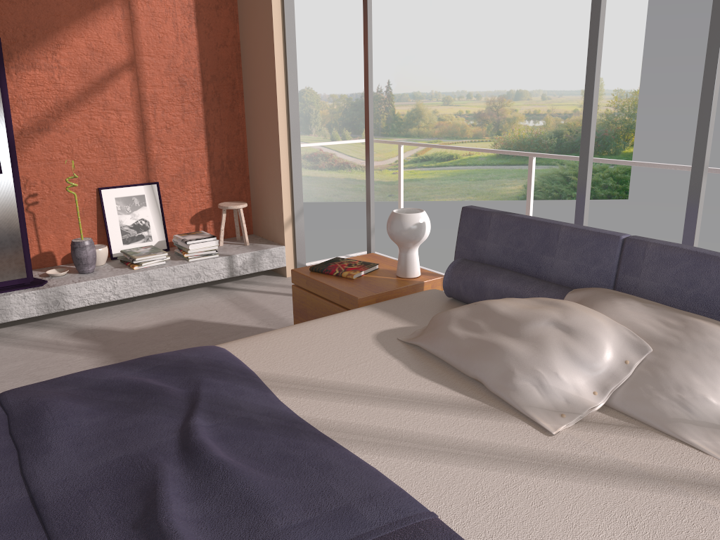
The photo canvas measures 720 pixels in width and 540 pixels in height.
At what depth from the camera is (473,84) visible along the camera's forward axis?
20.8 m

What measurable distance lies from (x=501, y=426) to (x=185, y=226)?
3986 millimetres

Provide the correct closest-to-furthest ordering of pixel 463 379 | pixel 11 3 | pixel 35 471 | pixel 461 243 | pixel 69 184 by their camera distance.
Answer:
pixel 35 471, pixel 463 379, pixel 461 243, pixel 11 3, pixel 69 184

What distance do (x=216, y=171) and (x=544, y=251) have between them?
342 cm

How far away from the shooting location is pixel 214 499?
1.43 meters

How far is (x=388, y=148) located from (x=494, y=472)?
20531 mm

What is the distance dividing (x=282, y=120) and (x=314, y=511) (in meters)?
3.92

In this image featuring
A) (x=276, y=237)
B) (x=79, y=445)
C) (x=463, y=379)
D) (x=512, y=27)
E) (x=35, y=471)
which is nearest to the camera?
(x=35, y=471)

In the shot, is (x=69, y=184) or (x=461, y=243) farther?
(x=69, y=184)

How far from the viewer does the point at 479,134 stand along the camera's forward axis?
21224 mm

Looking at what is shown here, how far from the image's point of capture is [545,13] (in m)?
20.1

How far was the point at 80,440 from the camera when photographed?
66.7 inches

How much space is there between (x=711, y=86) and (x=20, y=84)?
419cm

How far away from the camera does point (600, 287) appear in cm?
228

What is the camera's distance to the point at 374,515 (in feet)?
4.54

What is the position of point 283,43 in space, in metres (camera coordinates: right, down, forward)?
(-0.59, -1.72, 4.75)

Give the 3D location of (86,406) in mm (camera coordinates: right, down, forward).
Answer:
(-818, 410, 1868)

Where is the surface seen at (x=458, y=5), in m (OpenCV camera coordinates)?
(3.19, -8.53, 20.15)

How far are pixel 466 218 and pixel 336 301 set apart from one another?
0.75 meters

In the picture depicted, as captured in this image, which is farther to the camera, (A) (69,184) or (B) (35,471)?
(A) (69,184)

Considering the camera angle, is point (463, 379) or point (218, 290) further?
point (218, 290)

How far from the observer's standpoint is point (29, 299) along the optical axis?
4.09 metres

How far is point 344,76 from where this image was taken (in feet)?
68.8
